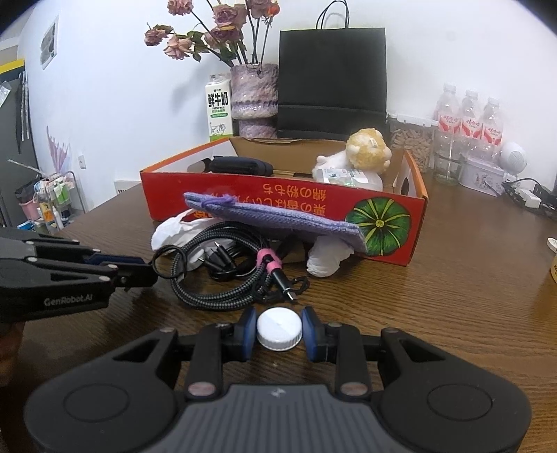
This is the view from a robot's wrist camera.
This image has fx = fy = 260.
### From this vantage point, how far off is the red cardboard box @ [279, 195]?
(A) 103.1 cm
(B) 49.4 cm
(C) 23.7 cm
C

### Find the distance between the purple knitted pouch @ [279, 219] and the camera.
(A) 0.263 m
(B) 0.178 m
B

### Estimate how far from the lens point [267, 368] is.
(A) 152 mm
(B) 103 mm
A

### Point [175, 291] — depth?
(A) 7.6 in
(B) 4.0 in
A

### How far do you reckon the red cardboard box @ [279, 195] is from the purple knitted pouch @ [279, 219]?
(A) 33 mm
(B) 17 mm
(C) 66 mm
C

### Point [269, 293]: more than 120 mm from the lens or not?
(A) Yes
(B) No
A

